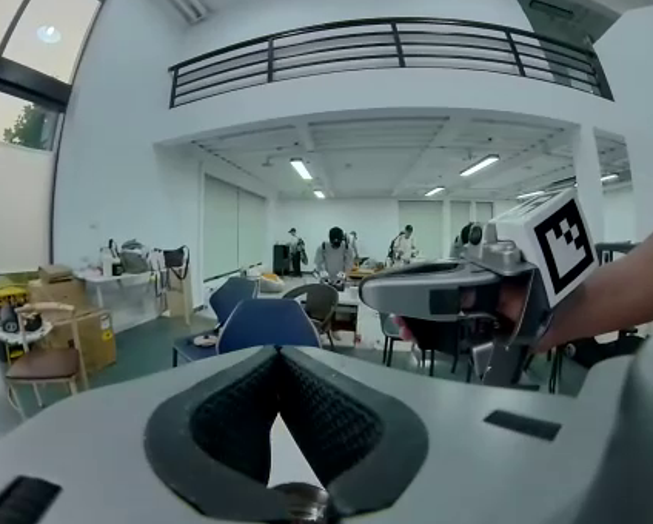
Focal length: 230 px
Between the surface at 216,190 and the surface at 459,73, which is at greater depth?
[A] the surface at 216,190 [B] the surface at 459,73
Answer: A
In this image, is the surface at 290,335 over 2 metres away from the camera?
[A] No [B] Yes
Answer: A
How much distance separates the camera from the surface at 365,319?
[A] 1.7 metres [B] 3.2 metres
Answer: B
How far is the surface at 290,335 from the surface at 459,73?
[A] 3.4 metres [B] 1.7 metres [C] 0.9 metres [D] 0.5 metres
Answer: A
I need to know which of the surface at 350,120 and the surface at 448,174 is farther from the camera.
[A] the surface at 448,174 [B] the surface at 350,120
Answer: A
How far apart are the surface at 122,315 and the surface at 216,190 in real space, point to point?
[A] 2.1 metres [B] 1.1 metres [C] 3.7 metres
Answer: C
